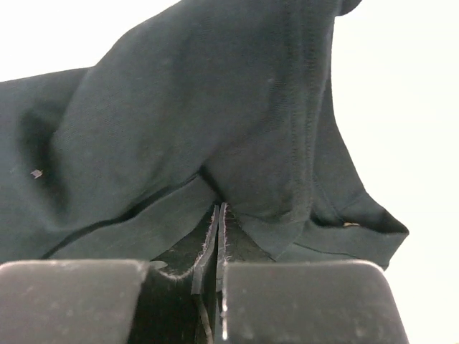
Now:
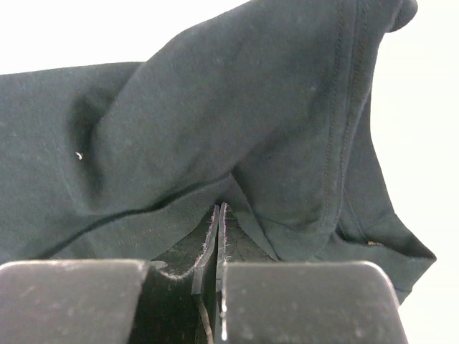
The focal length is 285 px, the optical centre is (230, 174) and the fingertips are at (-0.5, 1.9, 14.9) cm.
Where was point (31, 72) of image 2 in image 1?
out of view
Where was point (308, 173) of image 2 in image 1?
[275, 165]
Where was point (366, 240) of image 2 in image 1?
[342, 222]
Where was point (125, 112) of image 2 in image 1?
[78, 124]
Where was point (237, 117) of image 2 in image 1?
[196, 117]
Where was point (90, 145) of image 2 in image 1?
[47, 161]
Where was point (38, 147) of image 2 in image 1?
out of view
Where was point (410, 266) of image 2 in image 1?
[386, 243]
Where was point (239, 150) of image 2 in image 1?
[204, 149]
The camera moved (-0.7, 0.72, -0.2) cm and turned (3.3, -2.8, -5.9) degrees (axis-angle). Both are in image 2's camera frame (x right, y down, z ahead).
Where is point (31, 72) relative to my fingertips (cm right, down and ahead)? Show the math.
Match in image 1: out of view, so can't triangulate
Depth by eye ≈ 13.4 cm
Right of the camera ≈ -9.5 cm
Down from the camera ≈ -4.9 cm
From the fingertips = (right, down, depth) - fingertips = (-9.5, -4.9, 13.4) - (-0.5, 1.9, 14.9) = (-9.0, -6.8, -1.5) cm
Is that point where the fingertips would close? no
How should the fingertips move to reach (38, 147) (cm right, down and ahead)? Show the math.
Match in image 1: out of view, so can't triangulate
Depth by eye ≈ 14.2 cm
Right of the camera = (x - centre x) · depth / focal length = (38 - 230) · 14.2 / 285 = -9.6 cm
Down from the camera = (y - centre y) · depth / focal length = (147 - 174) · 14.2 / 285 = -1.3 cm
From the fingertips = (right, down, depth) - fingertips = (-9.6, -1.3, 14.2) - (-0.5, 1.9, 14.9) = (-9.1, -3.2, -0.7) cm
Is that point where the fingertips would close? no
